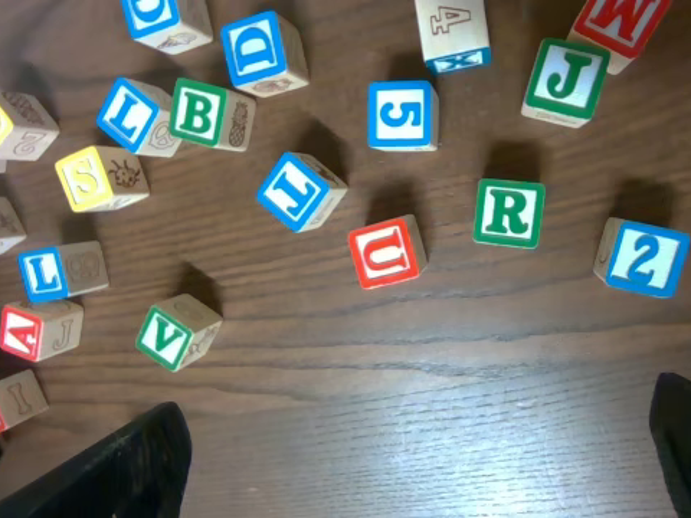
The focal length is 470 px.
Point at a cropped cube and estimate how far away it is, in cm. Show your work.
Location: (261, 41)
Edge pixels: (228, 63), (301, 45)
Span in the image = √((301 − 228)² + (63 − 45)²) = 75 px
Actual span ≈ 3.8 cm
Distance = focal length × actual span ÷ span in the image = 470 × 3.8 ÷ 75 = 23.8 cm
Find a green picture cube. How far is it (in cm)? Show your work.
Location: (511, 200)
Edge pixels: (477, 210), (542, 216)
Span in the image = √((542 − 477)² + (216 − 210)²) = 65 px
Actual span ≈ 2.9 cm
Distance = focal length × actual span ÷ span in the image = 470 × 2.9 ÷ 65 = 21.0 cm
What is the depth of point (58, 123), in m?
0.289
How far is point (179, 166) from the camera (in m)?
0.277
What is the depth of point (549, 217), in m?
0.241
